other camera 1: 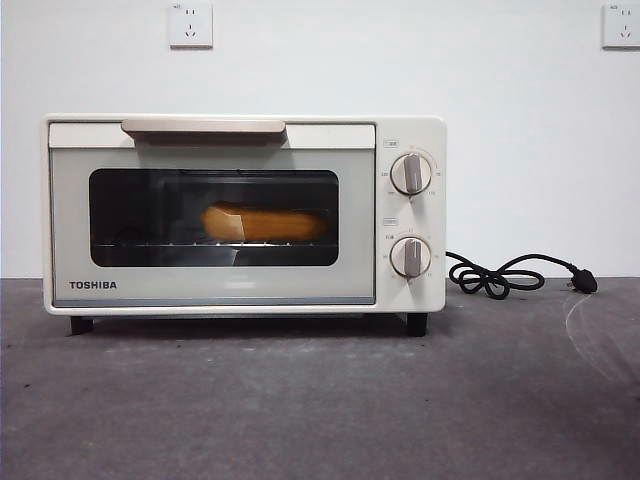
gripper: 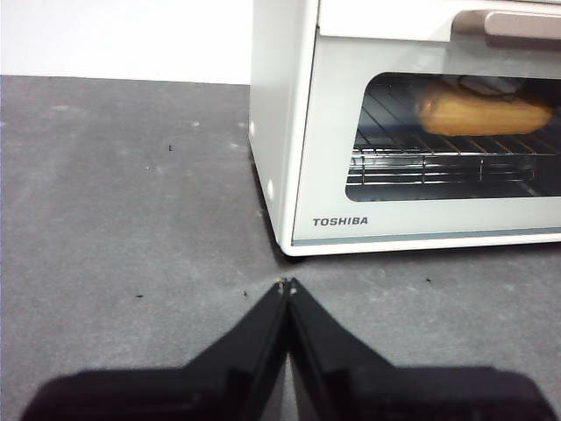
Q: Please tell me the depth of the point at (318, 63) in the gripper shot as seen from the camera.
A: The camera is 21.6 centimetres from the point at (318, 63) in the gripper shot.
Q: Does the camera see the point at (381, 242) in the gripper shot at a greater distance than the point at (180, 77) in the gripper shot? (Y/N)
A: N
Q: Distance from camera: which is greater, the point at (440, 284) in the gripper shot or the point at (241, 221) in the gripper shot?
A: That would be the point at (241, 221) in the gripper shot.
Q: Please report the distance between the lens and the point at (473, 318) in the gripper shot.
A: Its depth is about 28.8 centimetres.
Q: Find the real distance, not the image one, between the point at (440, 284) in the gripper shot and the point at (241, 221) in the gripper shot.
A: They're about 17.7 centimetres apart.
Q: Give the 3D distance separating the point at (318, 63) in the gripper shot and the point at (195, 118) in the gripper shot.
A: 37.8 centimetres or so.
